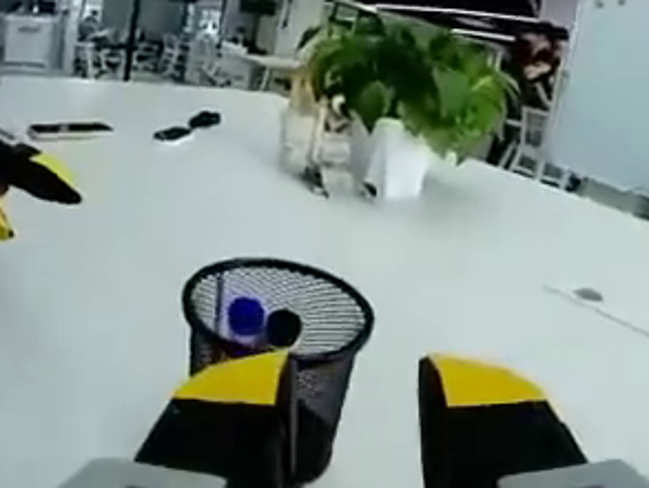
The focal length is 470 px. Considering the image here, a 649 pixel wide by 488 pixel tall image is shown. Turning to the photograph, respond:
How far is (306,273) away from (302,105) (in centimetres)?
66.2

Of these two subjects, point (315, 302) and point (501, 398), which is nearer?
point (501, 398)

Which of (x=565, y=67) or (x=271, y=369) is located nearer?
(x=271, y=369)

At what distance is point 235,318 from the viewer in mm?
176

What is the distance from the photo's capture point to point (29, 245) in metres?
0.394

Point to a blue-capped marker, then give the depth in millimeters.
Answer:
(244, 320), 176 millimeters

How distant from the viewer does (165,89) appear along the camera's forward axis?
154.5cm

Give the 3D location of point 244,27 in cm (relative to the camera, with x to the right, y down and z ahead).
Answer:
(-101.6, -264.1, 529.0)

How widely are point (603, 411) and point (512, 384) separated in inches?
11.60

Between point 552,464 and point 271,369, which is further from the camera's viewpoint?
point 271,369

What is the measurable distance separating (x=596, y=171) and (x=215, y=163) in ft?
3.586

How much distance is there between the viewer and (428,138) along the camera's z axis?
2.304 feet

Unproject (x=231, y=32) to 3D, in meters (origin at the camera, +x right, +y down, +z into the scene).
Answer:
(-1.188, -2.592, 5.309)

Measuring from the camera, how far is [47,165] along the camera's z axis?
0.290 meters

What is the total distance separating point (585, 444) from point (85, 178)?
64.5 centimetres

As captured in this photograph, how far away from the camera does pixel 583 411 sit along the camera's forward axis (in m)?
0.307

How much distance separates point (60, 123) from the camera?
2.646 ft

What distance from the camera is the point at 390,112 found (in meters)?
0.686
